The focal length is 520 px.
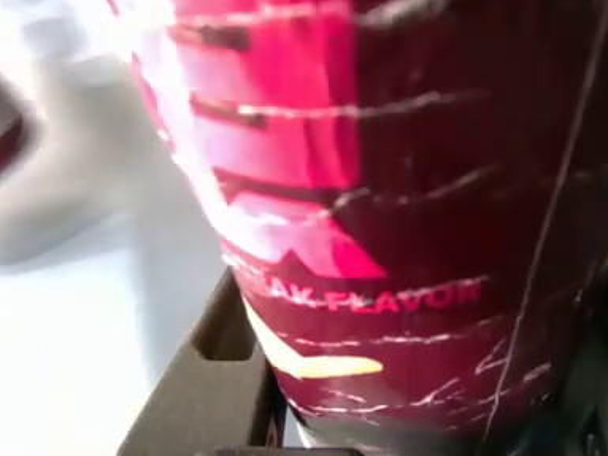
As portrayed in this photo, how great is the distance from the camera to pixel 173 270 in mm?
207

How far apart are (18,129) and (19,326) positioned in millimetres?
72

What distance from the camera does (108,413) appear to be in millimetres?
176

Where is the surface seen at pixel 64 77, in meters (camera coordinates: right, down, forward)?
(-0.130, -0.083, 0.308)

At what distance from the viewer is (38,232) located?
0.235 m

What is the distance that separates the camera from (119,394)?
0.179m

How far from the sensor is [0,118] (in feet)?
0.655

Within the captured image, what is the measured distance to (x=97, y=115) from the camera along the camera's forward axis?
0.279 metres

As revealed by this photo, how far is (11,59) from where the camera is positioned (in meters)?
0.332

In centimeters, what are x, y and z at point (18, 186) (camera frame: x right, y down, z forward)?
(-12.8, -1.9, 25.8)

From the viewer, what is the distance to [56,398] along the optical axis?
0.184 m

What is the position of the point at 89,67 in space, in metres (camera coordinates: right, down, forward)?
(-0.118, -0.090, 0.311)

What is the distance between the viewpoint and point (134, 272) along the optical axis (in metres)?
0.211
